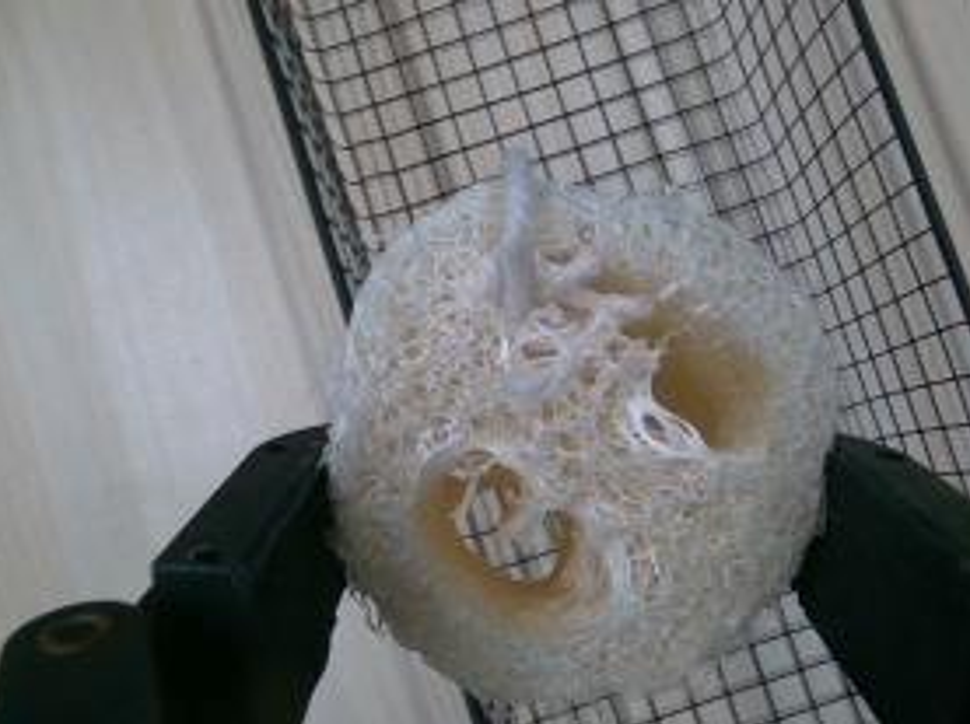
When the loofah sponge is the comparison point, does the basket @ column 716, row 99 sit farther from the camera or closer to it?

farther

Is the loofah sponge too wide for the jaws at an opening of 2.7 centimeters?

yes

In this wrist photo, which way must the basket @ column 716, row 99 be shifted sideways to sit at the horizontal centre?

left

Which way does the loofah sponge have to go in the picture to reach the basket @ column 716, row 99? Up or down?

up

